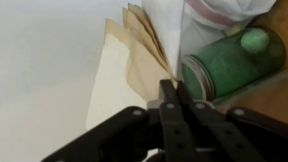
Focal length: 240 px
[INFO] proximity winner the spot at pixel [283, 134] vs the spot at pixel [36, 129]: The spot at pixel [283, 134]
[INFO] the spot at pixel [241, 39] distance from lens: 41.3 centimetres
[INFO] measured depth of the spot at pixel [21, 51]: 45.1 centimetres
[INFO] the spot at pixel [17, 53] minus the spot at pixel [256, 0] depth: 7.2 centimetres
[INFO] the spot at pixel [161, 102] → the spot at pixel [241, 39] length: 32.0 centimetres
